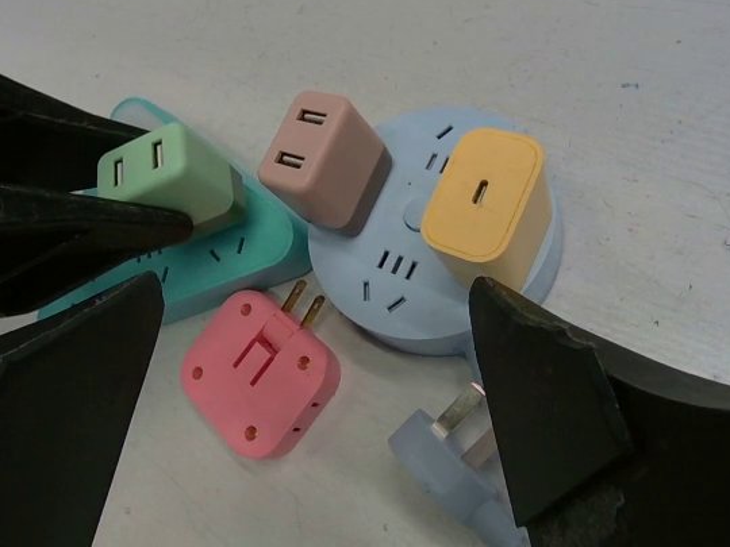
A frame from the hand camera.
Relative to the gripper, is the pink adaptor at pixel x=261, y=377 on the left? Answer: Yep.
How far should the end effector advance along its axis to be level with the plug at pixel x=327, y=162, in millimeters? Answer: About 53 mm.
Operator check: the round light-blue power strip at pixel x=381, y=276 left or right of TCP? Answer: Right.
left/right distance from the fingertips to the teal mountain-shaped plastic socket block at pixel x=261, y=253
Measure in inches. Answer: 1.0 in to the left.
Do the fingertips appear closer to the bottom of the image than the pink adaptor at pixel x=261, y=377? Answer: Nope.
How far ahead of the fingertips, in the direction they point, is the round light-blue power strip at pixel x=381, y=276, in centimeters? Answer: About 3.5 cm.
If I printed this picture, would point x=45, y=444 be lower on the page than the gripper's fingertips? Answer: Yep.
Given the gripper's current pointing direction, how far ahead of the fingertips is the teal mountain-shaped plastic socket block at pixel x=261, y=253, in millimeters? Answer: About 58 mm.
